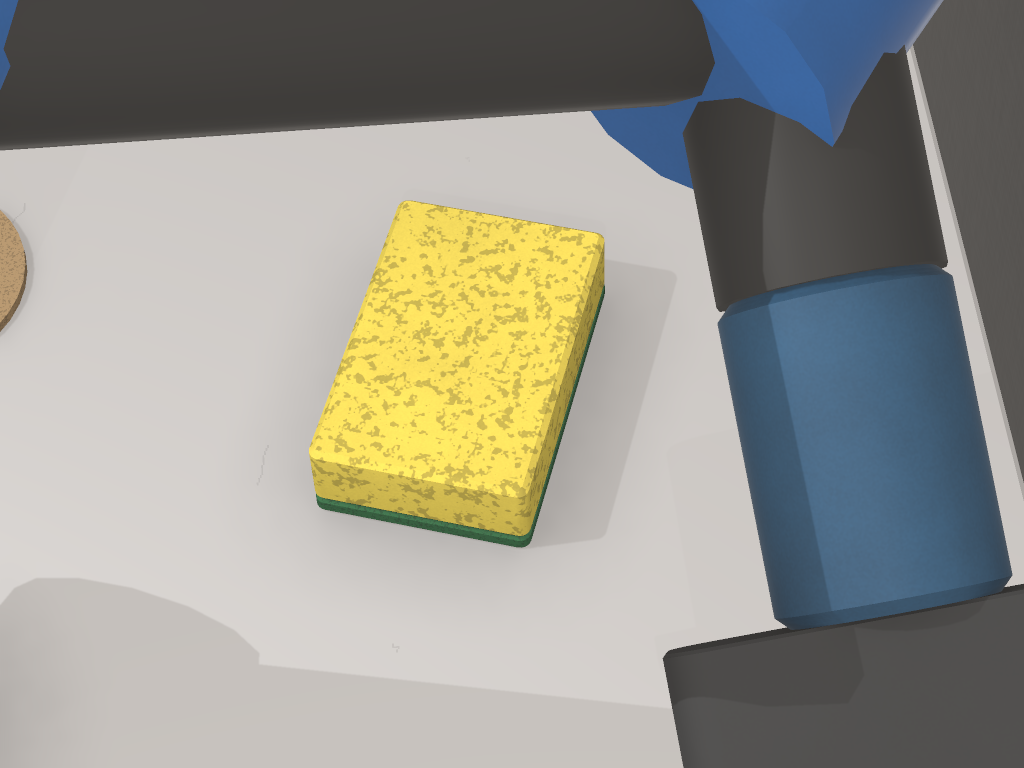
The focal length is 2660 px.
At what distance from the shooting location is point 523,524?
86.0 cm

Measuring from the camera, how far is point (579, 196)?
96.2 cm

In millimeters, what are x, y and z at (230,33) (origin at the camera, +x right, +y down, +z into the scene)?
(-54, -67, 508)

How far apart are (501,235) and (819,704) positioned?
0.372 metres

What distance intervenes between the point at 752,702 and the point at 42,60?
20.2cm

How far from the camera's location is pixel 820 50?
21.75 inches

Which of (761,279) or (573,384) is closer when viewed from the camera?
(761,279)

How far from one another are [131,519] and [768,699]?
1.203 ft

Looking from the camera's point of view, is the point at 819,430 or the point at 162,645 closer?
the point at 819,430

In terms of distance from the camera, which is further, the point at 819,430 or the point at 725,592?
the point at 725,592

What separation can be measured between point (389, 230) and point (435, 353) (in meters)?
0.058

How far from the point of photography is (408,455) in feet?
2.809

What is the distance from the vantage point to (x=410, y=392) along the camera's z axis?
2.858ft

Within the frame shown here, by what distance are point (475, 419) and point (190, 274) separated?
0.461ft

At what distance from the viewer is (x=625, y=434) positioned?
35.34 inches

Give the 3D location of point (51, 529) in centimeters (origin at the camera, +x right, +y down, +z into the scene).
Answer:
(-15.3, 4.8, 88.2)

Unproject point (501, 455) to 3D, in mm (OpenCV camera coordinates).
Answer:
(-3, 23, 855)

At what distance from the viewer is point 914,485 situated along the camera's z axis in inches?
21.99

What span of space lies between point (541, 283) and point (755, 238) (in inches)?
13.03

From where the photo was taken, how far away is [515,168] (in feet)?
3.186

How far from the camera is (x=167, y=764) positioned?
0.828 m
